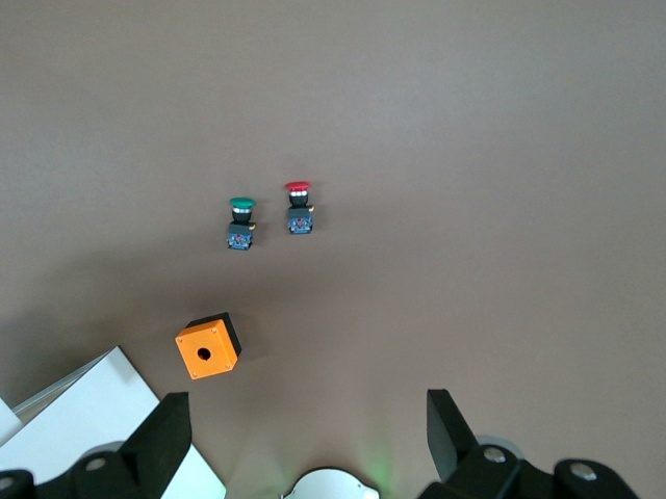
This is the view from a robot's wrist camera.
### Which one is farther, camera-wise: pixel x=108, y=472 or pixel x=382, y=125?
Pixel x=382, y=125.

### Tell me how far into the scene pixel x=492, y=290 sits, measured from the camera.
66.8 cm.

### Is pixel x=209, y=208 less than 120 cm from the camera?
Yes.

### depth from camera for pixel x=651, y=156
60.7 cm.

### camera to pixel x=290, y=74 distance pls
59.3 cm.

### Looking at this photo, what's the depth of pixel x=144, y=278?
68.0 cm.

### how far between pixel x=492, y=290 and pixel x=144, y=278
58.6 cm.

